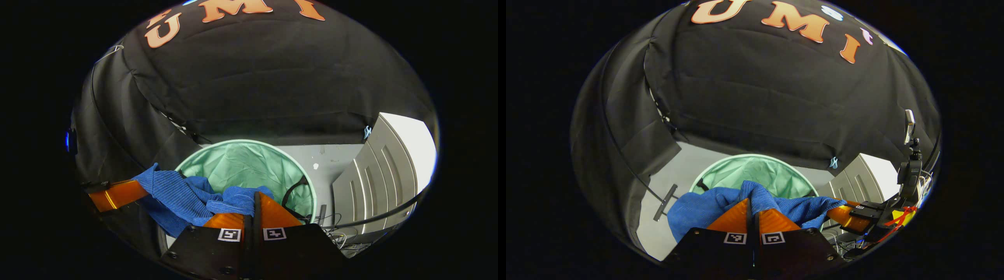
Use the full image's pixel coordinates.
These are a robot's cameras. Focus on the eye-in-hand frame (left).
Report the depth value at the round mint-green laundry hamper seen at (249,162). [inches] It's 16.8 in away.
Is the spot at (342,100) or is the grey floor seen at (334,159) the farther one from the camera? I'd go with the grey floor seen at (334,159).
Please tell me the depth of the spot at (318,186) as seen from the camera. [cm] The camera is 71.3 cm from the spot at (318,186).
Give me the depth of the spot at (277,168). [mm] Roughly 379 mm from the viewpoint.
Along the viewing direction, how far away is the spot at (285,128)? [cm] Looks like 89.8 cm.
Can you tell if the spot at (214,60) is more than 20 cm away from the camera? yes
